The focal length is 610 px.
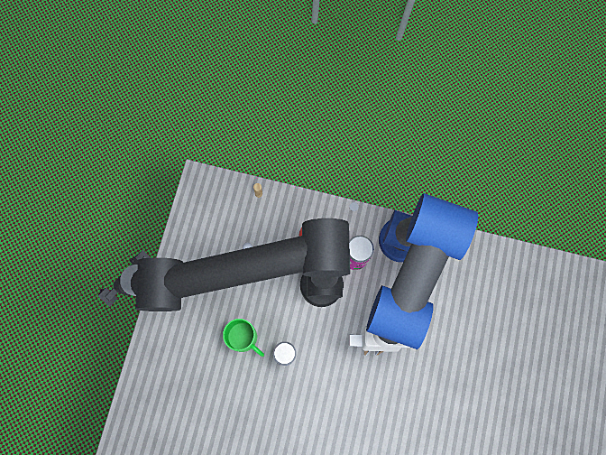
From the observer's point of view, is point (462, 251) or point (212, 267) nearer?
point (462, 251)

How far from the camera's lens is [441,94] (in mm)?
2613

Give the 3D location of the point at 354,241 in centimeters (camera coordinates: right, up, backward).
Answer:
(12.4, -3.3, -144.1)

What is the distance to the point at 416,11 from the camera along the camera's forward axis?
2.70 m

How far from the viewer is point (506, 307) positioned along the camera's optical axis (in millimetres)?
1536

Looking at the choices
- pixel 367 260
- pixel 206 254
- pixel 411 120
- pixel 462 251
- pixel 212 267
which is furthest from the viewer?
pixel 411 120

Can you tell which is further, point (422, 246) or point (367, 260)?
point (367, 260)

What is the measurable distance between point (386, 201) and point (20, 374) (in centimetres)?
157.2

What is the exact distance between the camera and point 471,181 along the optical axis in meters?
2.53

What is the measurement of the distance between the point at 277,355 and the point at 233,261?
384mm

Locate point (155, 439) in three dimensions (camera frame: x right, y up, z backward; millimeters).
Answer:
(-350, -503, -1447)

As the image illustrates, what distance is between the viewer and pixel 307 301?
149.9cm

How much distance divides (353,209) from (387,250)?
14.4 cm

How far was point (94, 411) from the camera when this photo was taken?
228.9 cm

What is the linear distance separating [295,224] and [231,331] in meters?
0.32

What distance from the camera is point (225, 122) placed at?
8.402ft

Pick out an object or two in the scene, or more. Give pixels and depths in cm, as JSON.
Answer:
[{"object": "can", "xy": [360, 252], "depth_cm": 143.5}, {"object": "mug", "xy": [241, 336], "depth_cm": 150.2}]

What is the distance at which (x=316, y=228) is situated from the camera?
102.7 cm
